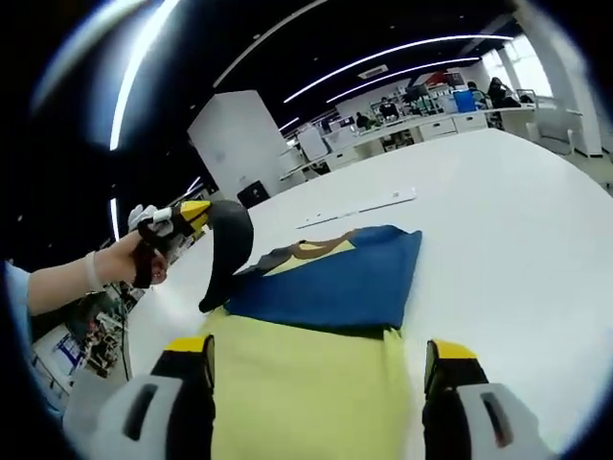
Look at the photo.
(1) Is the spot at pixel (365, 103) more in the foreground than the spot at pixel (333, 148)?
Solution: No
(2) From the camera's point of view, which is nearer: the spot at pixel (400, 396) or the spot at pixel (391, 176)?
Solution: It looks like the spot at pixel (400, 396) is nearer.
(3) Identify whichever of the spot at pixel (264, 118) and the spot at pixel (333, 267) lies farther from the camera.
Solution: The farther one is the spot at pixel (264, 118).
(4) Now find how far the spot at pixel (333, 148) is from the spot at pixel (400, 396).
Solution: Close to 7.7 ft.
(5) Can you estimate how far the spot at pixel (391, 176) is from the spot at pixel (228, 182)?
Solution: ~9.4 ft
